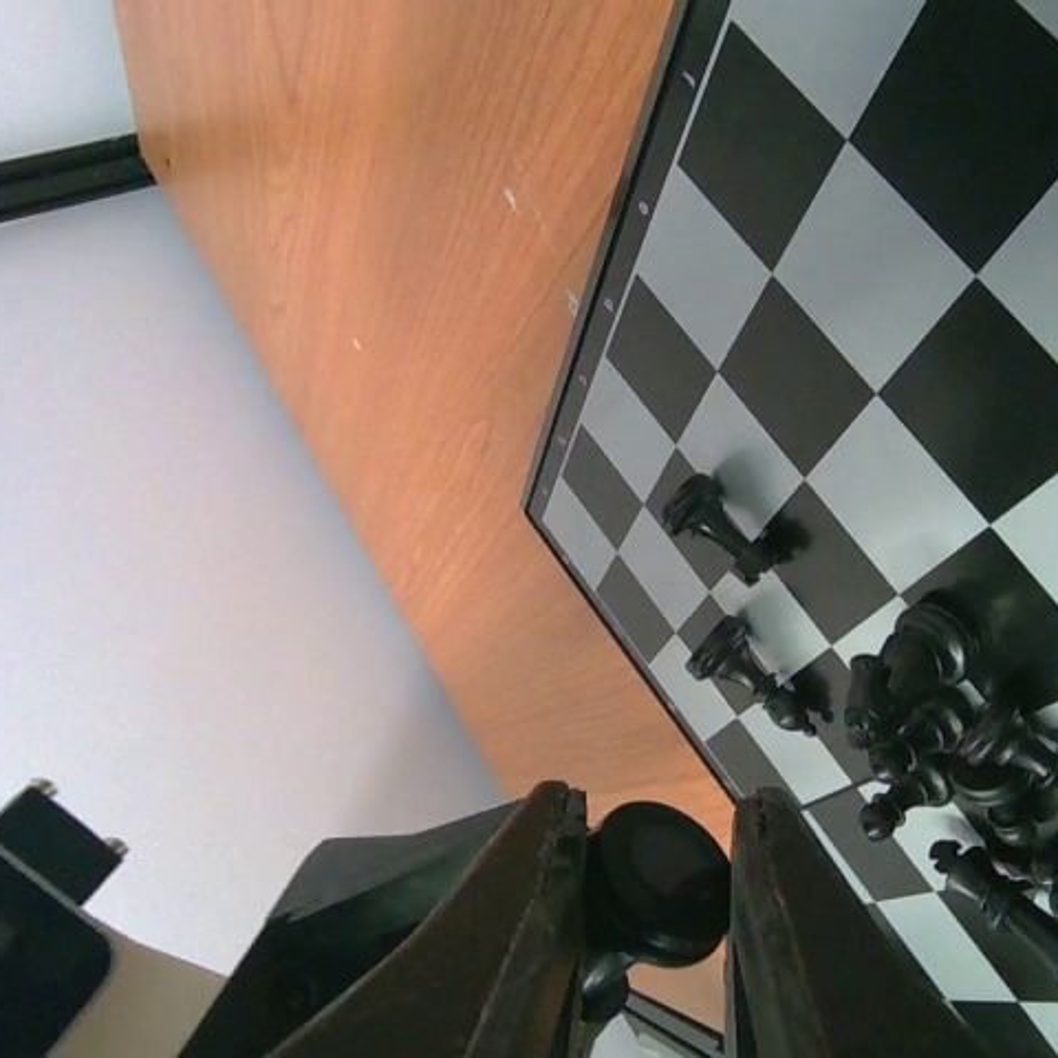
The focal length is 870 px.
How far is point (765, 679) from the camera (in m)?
0.226
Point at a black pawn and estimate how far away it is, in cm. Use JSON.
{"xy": [693, 512], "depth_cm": 20.6}
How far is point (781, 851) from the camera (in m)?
0.072
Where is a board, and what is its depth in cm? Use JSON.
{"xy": [981, 281], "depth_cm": 13.4}
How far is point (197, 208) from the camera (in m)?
0.575
